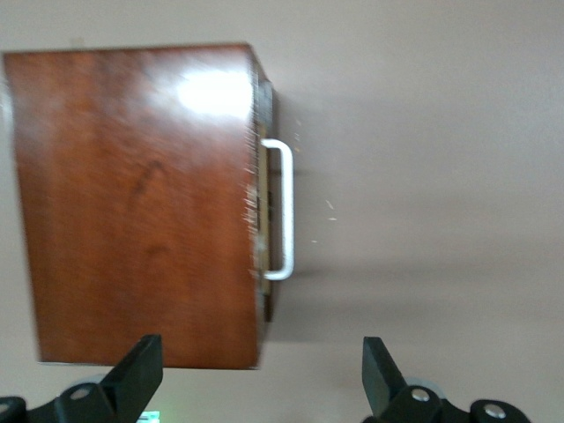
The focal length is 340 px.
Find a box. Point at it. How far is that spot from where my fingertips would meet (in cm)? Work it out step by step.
Where the fingertips would meet: pixel (263, 344), depth ≈ 16.4 cm
Box: pixel (132, 203), depth ≈ 35.8 cm
Ahead = object depth − fingertip depth = 35.8 − 16.4 = 19.4 cm
Right of the fingertips ≈ -15.0 cm
Down from the fingertips ≈ -7.5 cm
Total distance = √(ahead² + right² + down²) = √(19.4² + (-15.0)² + (-7.5)²) = 25.6 cm
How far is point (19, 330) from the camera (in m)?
0.627
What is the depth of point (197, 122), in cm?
34.2
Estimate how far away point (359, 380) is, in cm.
59.3
